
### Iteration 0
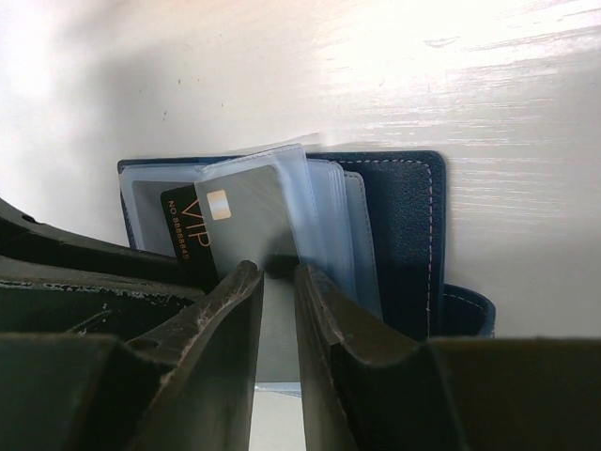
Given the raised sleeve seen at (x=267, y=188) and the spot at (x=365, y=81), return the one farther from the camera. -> The raised sleeve seen at (x=267, y=188)
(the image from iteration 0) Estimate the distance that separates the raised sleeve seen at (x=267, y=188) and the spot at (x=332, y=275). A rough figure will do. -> 0.04 meters

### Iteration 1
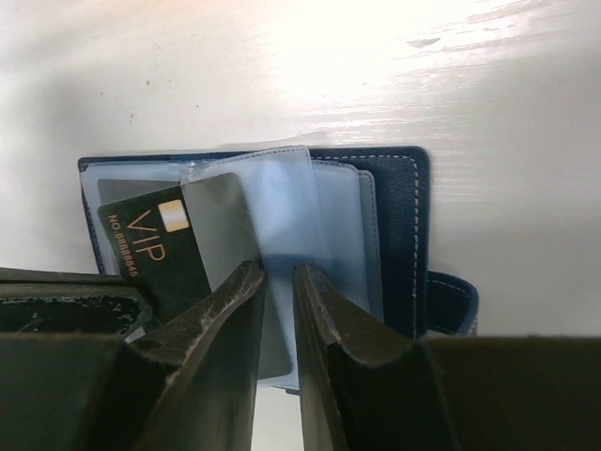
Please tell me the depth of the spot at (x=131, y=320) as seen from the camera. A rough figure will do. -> 0.15 meters
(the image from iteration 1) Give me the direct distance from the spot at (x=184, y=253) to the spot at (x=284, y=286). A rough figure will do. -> 0.04 meters
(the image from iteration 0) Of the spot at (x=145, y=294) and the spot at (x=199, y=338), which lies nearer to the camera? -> The spot at (x=199, y=338)
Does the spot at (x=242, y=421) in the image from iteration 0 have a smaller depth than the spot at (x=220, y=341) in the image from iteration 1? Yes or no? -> No
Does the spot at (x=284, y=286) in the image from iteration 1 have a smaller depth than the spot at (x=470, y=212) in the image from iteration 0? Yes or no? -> No
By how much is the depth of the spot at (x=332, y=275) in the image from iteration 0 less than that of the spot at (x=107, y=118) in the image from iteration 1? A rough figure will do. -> 0.04 meters
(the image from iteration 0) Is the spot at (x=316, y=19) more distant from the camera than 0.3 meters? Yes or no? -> No
